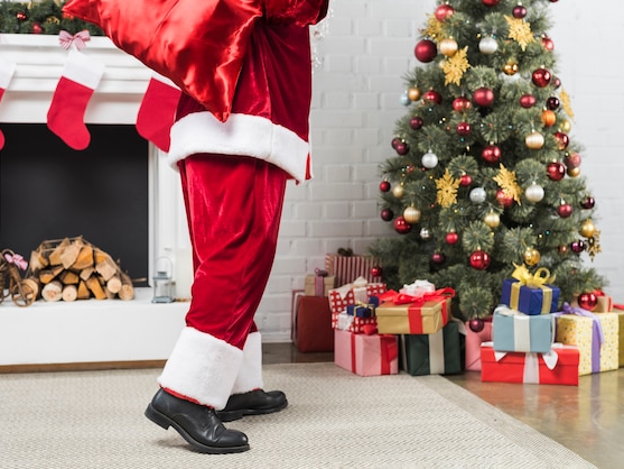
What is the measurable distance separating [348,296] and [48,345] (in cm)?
116

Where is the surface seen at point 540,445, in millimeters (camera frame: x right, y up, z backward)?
(597, -552, -2175)

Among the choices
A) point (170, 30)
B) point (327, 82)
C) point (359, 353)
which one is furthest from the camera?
point (327, 82)

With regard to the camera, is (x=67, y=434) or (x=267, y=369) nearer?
(x=67, y=434)

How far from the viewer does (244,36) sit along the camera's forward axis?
207 centimetres

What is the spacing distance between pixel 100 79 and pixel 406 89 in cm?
141

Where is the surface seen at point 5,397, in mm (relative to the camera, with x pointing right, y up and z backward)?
(-1004, -533, -2714)

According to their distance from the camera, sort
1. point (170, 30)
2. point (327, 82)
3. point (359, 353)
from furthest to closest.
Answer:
point (327, 82) → point (359, 353) → point (170, 30)

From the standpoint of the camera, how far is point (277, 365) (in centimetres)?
329

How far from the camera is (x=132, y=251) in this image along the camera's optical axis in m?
3.65

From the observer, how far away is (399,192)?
3.44 m

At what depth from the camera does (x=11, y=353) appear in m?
3.06

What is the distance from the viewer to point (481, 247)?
123 inches

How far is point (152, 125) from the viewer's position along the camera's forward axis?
3.28 meters

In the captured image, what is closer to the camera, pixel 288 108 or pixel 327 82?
pixel 288 108

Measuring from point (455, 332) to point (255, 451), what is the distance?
1.23 metres

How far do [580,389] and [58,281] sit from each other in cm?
199

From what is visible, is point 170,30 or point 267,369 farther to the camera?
point 267,369

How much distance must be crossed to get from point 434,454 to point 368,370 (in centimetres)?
99

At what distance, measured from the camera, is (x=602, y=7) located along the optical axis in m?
4.17

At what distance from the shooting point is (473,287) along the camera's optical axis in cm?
316

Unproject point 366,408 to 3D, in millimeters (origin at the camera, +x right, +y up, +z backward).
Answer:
(169, -537, -2563)

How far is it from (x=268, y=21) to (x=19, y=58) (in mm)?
1429
